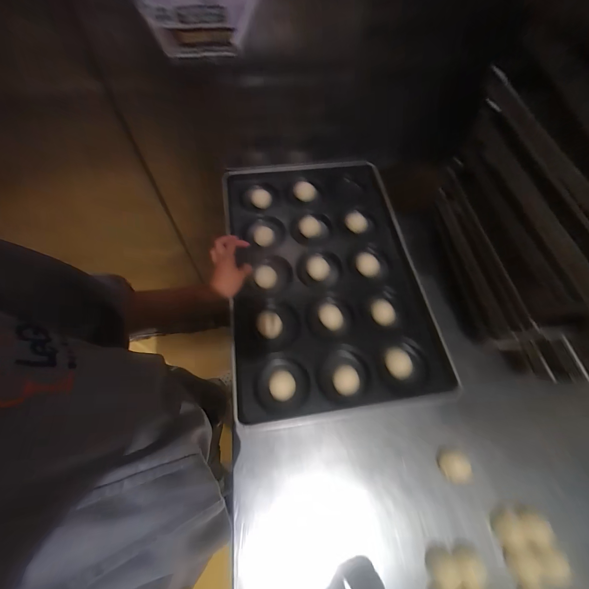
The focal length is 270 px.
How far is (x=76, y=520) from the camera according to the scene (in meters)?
0.16

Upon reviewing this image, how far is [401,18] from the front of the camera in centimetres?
53.3

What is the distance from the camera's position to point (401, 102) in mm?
768

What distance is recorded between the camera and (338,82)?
0.67 meters

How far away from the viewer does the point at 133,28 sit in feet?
1.46

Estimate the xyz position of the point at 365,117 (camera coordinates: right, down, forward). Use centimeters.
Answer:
(20.9, -51.8, 80.3)

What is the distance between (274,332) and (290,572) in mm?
378

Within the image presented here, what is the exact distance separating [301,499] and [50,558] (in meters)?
0.42

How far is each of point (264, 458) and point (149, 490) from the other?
0.34 m

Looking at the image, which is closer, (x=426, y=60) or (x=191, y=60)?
(x=191, y=60)

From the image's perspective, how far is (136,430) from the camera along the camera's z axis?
8.81 inches

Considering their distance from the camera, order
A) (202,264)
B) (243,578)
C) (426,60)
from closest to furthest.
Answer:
(243,578) < (426,60) < (202,264)

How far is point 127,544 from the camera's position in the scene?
0.569ft

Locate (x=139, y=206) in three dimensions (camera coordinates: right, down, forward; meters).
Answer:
(-0.434, -0.245, 0.766)

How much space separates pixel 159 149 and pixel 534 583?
1050 mm

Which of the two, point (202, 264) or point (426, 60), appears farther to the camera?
point (202, 264)

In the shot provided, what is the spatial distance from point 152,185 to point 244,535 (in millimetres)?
786

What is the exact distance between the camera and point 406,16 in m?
0.53

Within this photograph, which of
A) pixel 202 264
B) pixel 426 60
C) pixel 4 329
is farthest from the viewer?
pixel 202 264

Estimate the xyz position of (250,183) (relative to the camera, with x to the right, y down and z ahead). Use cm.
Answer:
(-11.2, -28.6, 70.7)

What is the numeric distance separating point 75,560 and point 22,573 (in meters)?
0.02

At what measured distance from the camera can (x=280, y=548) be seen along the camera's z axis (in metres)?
0.45

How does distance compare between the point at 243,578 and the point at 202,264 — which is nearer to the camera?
the point at 243,578
